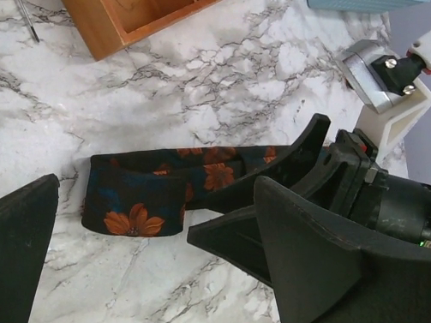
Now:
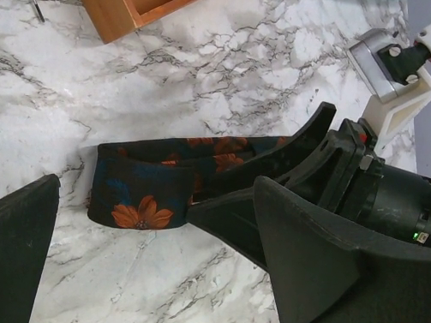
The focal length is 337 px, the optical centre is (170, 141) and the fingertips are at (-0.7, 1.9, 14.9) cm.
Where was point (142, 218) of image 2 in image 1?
[133, 225]
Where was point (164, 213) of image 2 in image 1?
[155, 221]
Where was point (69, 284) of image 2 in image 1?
[65, 289]
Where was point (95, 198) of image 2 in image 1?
[88, 206]
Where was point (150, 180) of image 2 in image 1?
[140, 189]
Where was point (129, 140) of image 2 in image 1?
[121, 152]
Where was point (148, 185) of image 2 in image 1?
[138, 193]
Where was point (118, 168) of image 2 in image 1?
[109, 177]
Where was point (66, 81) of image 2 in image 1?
[60, 96]
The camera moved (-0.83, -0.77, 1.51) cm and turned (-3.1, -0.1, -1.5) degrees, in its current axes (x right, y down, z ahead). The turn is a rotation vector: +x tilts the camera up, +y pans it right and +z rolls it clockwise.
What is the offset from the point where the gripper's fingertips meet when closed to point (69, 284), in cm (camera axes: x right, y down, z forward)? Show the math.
In image 1: (65, 289)
Lens distortion: small
Corrected for the turn = (65, 289) rotated by (3.1, 0.1, 1.5) degrees = (64, 265)
Shift in y = 265 - 284 = -19 px
Pixels from centre = 265 - 141 = 124 px
Depth = (focal length * move down - pixels from centre * move ahead) / shift = (337 * (-0.77) - 124 * 1.51) / (-19) = (-259.49 - 187.24) / (-19) = -446.73 / (-19) = 23.5 cm
Right of the camera = (x - centre x) * depth / focal length = (69 - 170) * 23.5 / 337 = -7.0 cm
Down from the camera = (y - centre y) * depth / focal length = (284 - 141) * 23.5 / 337 = 10.0 cm
From the fingertips = (right, down, depth) - fingertips = (-7.0, 10.0, 23.5) - (-0.7, 1.9, 14.9) = (-6.3, 8.1, 8.6) cm
Between the fingers? no
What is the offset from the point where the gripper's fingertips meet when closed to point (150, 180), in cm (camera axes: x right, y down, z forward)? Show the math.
In image 1: (140, 189)
Lens distortion: small
Corrected for the turn = (140, 189) rotated by (3.1, 0.1, 1.5) degrees = (140, 170)
Shift in x = 140 - 150 = -10 px
Pixels from centre = 140 - 170 = -30 px
Depth = (focal length * move right - pixels from centre * move ahead) / shift = (337 * (-0.83) - (-30) * 1.51) / (-10) = (-279.71 - (-45.3)) / (-10) = -234.41 / (-10) = 23.4 cm
Right of the camera = (x - centre x) * depth / focal length = (150 - 170) * 23.4 / 337 = -1.4 cm
Down from the camera = (y - centre y) * depth / focal length = (180 - 141) * 23.4 / 337 = 2.7 cm
From the fingertips = (right, down, depth) - fingertips = (-1.4, 2.7, 23.4) - (-0.7, 1.9, 14.9) = (-0.7, 0.8, 8.5) cm
Between the fingers? no
